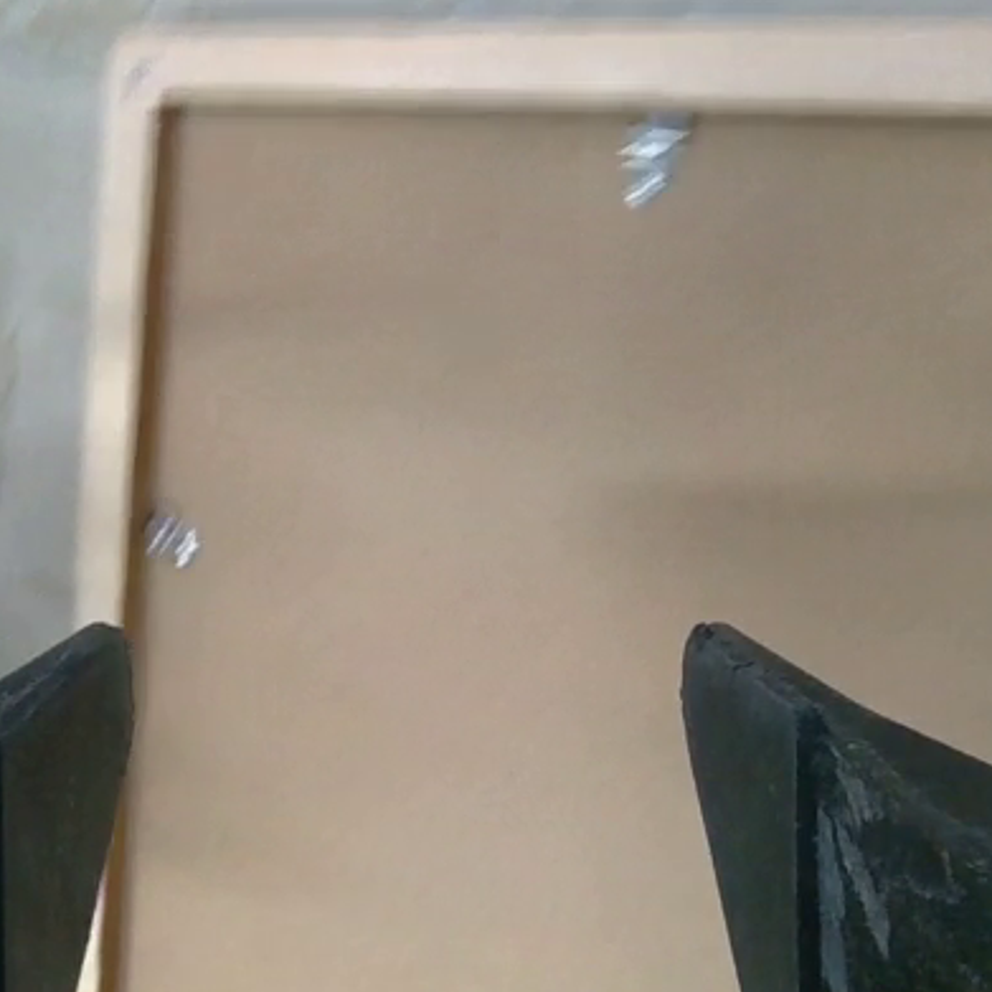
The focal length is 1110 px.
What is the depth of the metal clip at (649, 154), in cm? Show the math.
True size ≈ 1.9 cm
Edge pixels: (629, 207), (665, 115)
Size in pixels = √((665 - 629)² + (207 - 115)²) = 99 px
Depth = focal length × true size / size in pixels = 1110 × 1.9 / 99 = 21.3 cm
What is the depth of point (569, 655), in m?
0.248
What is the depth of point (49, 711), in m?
0.116
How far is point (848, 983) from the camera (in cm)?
9.4
